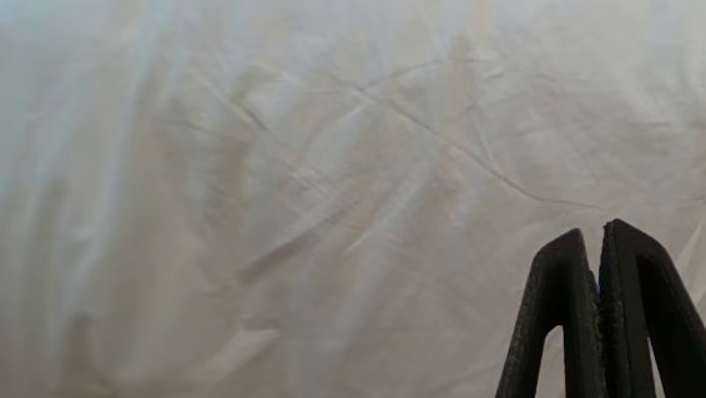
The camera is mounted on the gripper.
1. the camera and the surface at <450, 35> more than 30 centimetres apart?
yes
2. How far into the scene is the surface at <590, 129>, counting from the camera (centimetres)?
approx. 42.0 centimetres
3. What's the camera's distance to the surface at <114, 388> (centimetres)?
approx. 58.8 centimetres
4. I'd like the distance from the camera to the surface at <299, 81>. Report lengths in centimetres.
approx. 47.0 centimetres
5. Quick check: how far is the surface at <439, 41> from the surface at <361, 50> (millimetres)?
approx. 43 millimetres
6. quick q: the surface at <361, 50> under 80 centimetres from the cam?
yes
